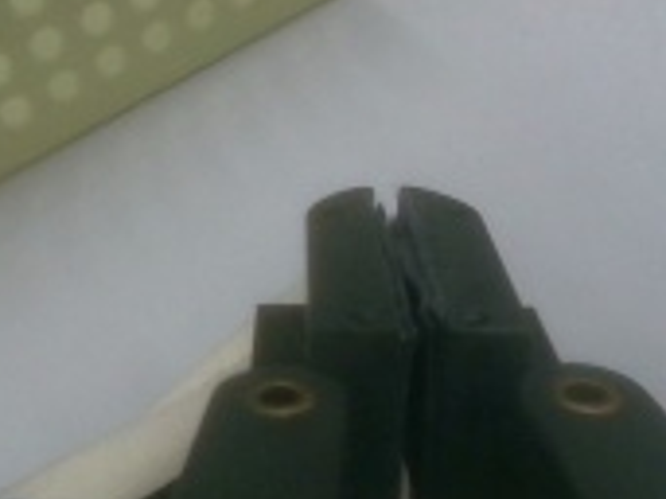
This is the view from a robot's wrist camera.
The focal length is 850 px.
Q: So how far away from us is the point at (516, 337) in this picture?
A: 11.2 cm
B: 16.1 cm
C: 7.8 cm
A: C
Q: Which of the point at (325, 337) and the point at (558, 231) is at the front, depth-wise?
A: the point at (558, 231)
B: the point at (325, 337)
A: B
Q: If I'm looking through this camera, how far away is the point at (461, 153)?
A: 23.8 cm
B: 41.6 cm
A: A
Q: Where along the depth axis is the point at (149, 72), counting from the camera?
A: 53.5 cm
B: 24.7 cm
C: 36.3 cm
D: 16.7 cm
A: B
Q: how far away is the point at (227, 251) from the point at (282, 40)
A: 4.8 cm
B: 13.9 cm
C: 23.6 cm
D: 8.2 cm
A: D
Q: what depth is the point at (227, 251) at
A: 44.7 cm
B: 22.3 cm
A: B
Q: the depth at the point at (282, 40)?
A: 26.9 cm
B: 14.5 cm
A: A
